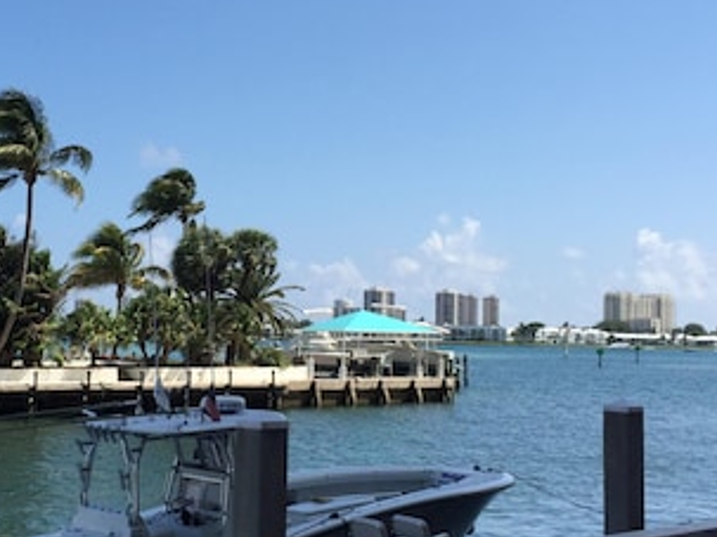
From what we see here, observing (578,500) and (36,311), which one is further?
(36,311)

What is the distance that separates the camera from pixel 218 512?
12.0 m

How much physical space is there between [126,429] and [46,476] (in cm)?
1525

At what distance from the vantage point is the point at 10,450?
30.4 meters

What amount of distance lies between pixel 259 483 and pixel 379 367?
55167 mm

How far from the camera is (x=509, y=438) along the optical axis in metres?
41.2

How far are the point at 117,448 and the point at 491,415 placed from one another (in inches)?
1700

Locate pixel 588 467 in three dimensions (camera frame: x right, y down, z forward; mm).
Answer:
(6666, 5833, 32719)

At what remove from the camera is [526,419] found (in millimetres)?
51472

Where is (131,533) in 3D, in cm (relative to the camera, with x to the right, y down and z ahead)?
(-233, 272, 1096)

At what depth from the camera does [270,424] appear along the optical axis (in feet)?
26.0

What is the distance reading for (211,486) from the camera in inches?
478

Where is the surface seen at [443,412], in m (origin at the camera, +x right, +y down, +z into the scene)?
(4.02, 6.96, 52.96)

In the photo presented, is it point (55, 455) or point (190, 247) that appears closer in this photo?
point (55, 455)

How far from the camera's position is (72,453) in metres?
30.1

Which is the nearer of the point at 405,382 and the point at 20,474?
the point at 20,474

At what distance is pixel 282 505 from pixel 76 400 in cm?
3550

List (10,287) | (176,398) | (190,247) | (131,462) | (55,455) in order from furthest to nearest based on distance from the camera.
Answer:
(190,247), (10,287), (176,398), (55,455), (131,462)

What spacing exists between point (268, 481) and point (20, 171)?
42.2 metres

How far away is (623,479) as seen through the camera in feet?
35.9

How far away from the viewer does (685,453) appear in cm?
3724

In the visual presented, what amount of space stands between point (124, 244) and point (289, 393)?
11410mm

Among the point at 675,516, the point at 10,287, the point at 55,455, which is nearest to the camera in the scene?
the point at 675,516
